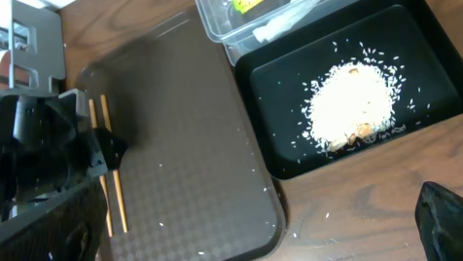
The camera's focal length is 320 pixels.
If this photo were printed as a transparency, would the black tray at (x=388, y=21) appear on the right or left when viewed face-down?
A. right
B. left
B
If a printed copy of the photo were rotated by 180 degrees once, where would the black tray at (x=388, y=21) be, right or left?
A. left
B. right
A
